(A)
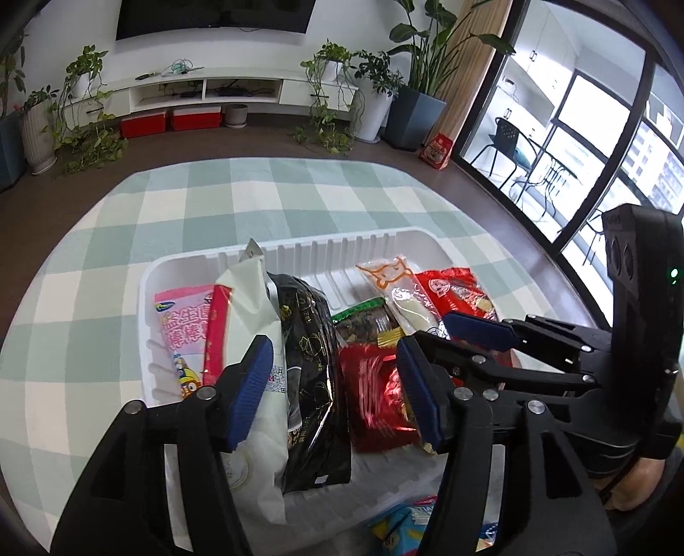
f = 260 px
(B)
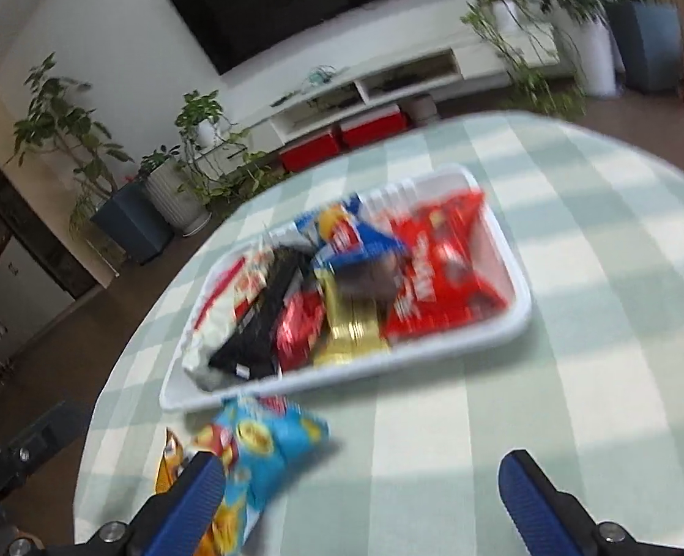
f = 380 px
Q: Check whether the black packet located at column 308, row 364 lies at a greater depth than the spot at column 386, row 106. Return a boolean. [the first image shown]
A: false
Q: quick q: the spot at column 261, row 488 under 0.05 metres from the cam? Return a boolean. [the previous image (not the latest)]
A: false
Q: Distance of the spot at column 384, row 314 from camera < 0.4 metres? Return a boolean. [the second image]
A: true
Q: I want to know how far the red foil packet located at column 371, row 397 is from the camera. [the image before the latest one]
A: Seen from the camera, the red foil packet located at column 371, row 397 lies at a depth of 0.150 metres.
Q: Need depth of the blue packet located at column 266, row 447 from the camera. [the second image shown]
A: The blue packet located at column 266, row 447 appears at a camera distance of 0.182 metres.
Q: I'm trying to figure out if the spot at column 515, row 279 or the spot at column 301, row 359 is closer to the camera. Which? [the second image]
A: When the spot at column 515, row 279 and the spot at column 301, row 359 are compared by distance to the camera, the closer is the spot at column 515, row 279.
